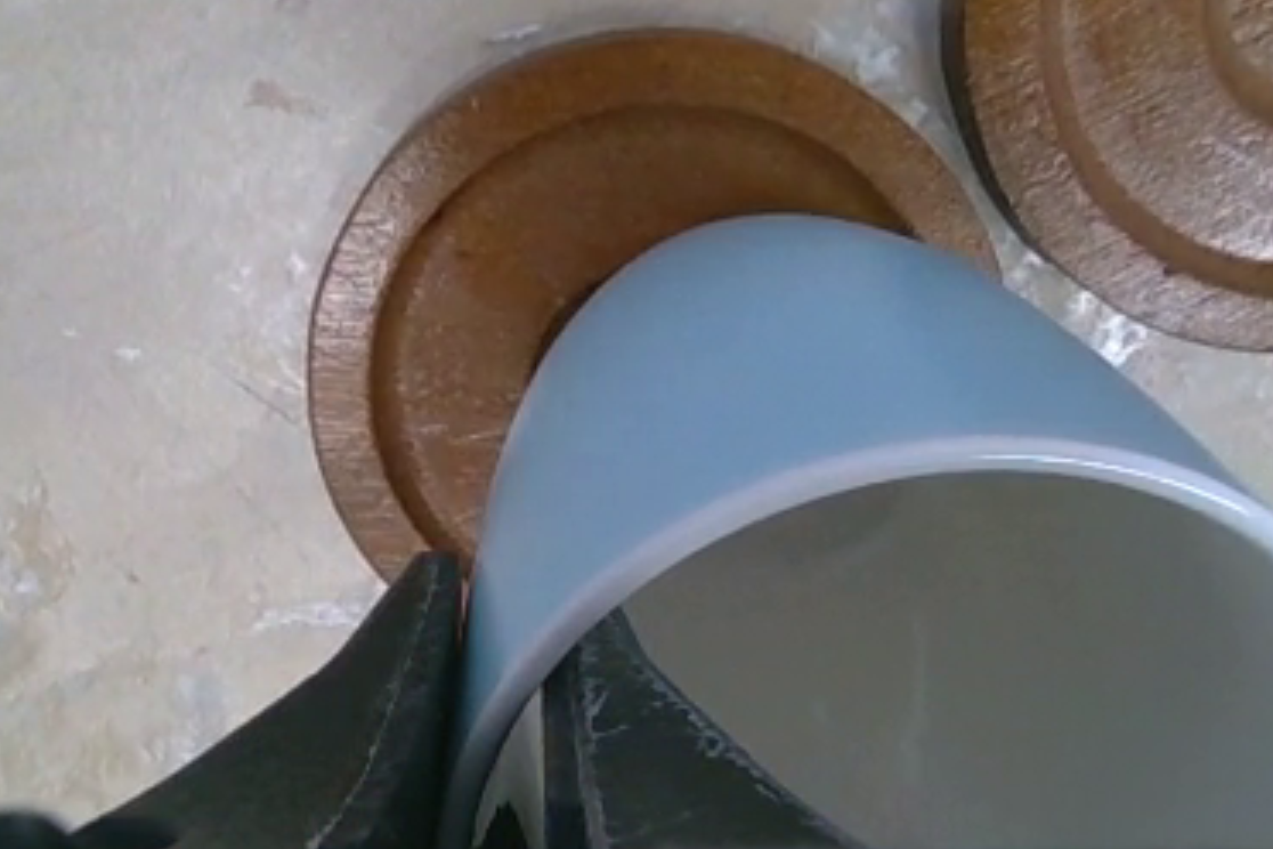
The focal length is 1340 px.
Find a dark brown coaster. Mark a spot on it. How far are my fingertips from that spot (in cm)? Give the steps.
Where the fingertips would meet: at (508, 582), depth ≈ 14.8 cm
Dark brown coaster: at (600, 148), depth ≈ 19.6 cm
Forward = object depth - fingertip depth = 19.6 - 14.8 = 4.8 cm
Right of the fingertips ≈ 1.1 cm
Down from the fingertips ≈ -5.5 cm
Distance = √(forward² + right² + down²) = √(4.8² + 1.1² + (-5.5)²) = 7.4 cm
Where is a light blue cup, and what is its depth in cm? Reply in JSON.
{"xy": [918, 549], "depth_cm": 19.4}
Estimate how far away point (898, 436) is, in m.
0.099
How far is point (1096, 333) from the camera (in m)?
0.217
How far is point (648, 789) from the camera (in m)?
0.082
